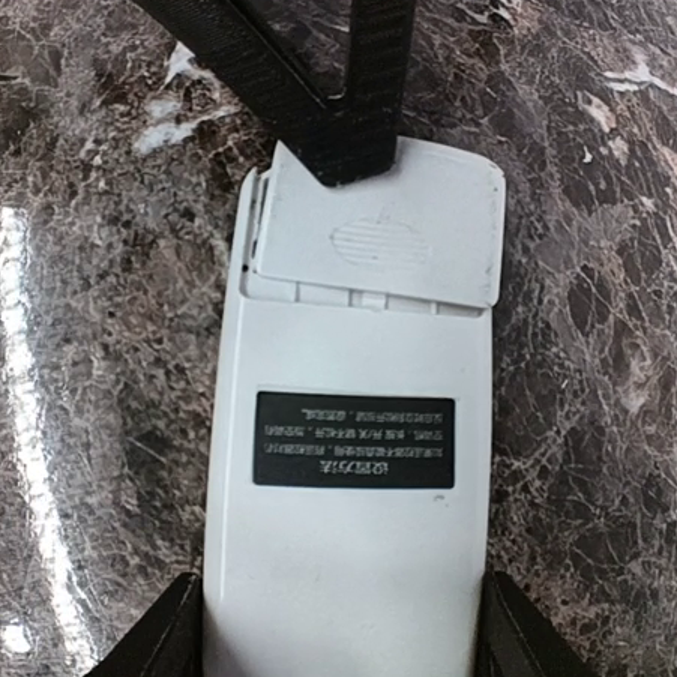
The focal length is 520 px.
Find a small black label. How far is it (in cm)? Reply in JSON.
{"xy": [315, 442], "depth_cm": 9.0}
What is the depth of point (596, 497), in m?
0.12
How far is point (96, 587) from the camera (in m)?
0.09
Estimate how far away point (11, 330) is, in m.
0.10
